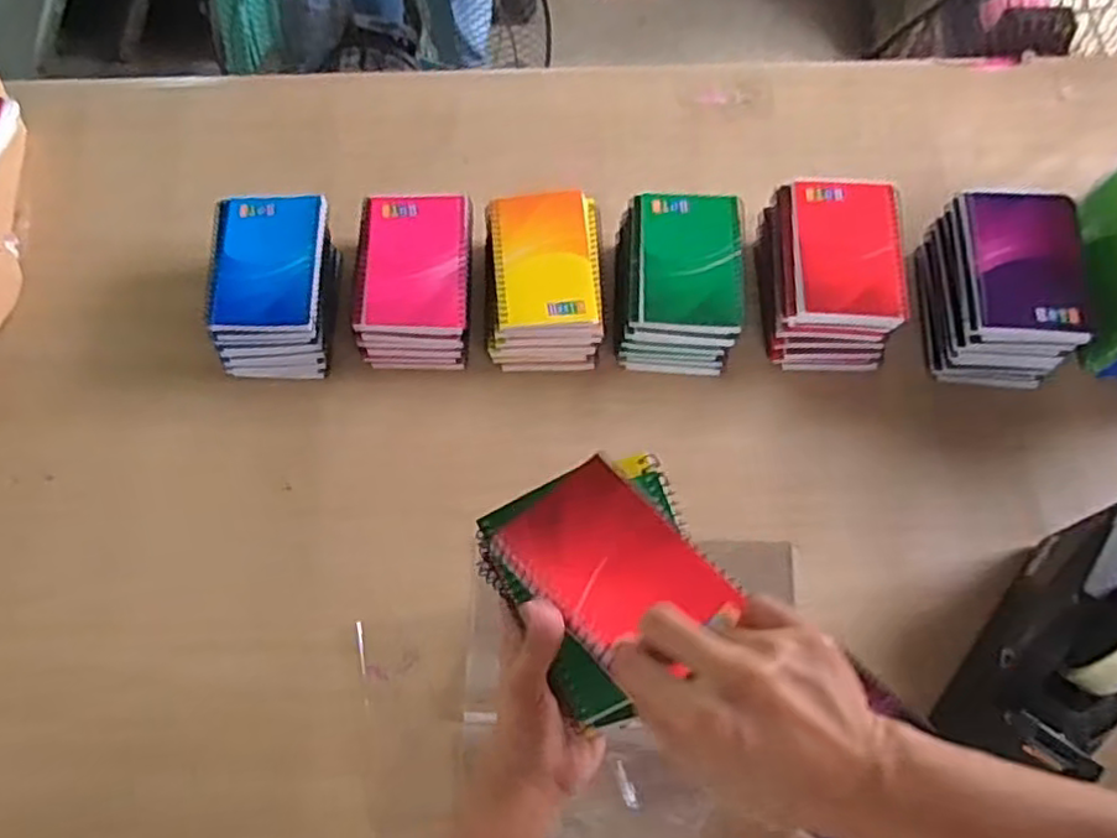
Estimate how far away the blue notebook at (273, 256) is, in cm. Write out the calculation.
Endpoints: (266, 197), (266, 332)
Real size ≈ 11.3 cm
Apparent size = 332 - 197 = 135 px
Focal length ≈ 780 px
Distance from the camera = focal length × real size / apparent size = 780 × 11.3 / 135 = 65.3 cm
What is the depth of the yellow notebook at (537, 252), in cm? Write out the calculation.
Endpoints: (543, 192), (543, 327)
Real size ≈ 11.4 cm
Apparent size = 327 - 192 = 135 px
Distance from the camera = focal length × real size / apparent size = 780 × 11.4 / 135 = 65.9 cm
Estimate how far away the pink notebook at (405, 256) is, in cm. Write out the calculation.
Endpoints: (412, 196), (412, 334)
Real size ≈ 11.7 cm
Apparent size = 334 - 196 = 138 px
Distance from the camera = focal length × real size / apparent size = 780 × 11.7 / 138 = 66.1 cm
